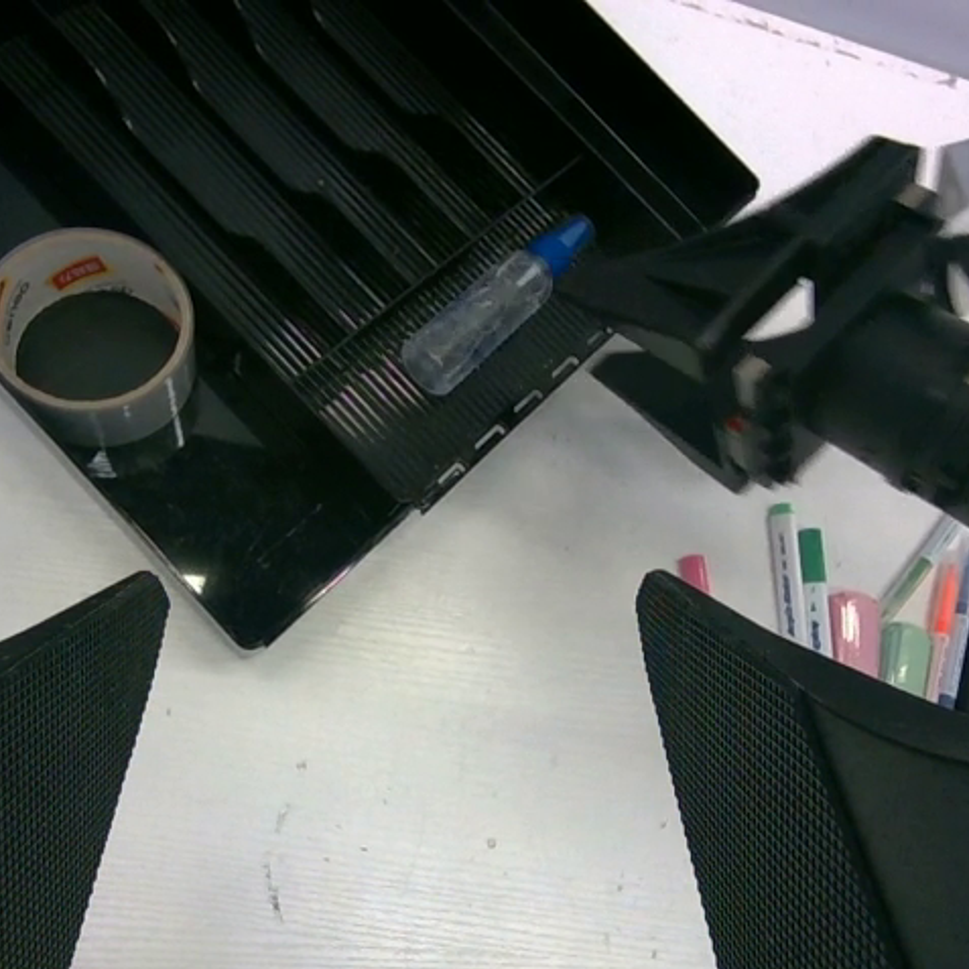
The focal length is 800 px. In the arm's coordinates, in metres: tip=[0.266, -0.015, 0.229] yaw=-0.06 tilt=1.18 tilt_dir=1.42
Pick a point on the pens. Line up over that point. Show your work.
Pens: at (854, 628)
Spot straight below the gripper: (300, 703)
Error right in the picture ~ 0.286 m
Error up in the picture ~ 0.042 m
Picture right, in the arm's axes = (cos(yaw), sin(yaw)) = (cos(-0.06), sin(-0.06)) = (0.998, -0.060)
Picture up, in the arm's axes = (-sin(yaw), cos(yaw)) = (0.060, 0.998)
Move = error right * picture right + error up * picture up = 0.286 * (0.998, -0.060) + 0.042 * (0.060, 0.998) = (0.288, 0.025) m
Goal = tip + move = (0.266, -0.015) + (0.288, 0.025) = (0.554, 0.010) m
Length of the move = sqrt(0.288**2 + 0.025**2) = 0.289 m
Lined up before the move (within 0.02 m)? 0.289 >= 0.02, so no
